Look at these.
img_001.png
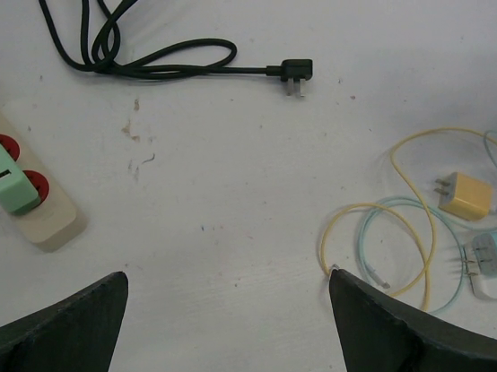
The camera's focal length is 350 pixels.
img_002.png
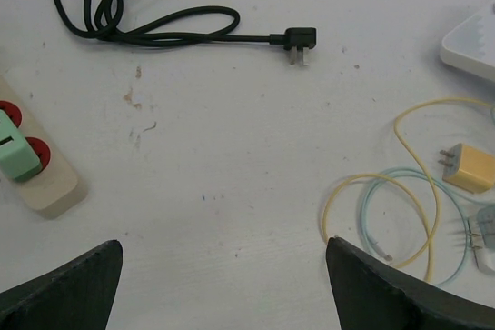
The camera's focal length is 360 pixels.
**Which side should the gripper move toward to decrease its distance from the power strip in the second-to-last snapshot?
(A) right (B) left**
B

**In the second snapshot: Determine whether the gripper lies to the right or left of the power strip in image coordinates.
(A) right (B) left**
B

